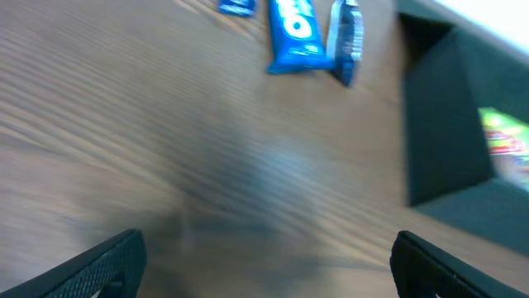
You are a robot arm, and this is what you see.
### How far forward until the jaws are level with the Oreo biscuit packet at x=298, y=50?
7.4 in.

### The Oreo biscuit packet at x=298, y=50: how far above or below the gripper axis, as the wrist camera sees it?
Up by 1.8 in.

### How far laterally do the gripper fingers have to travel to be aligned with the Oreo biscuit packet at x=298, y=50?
Right by 1.2 in.

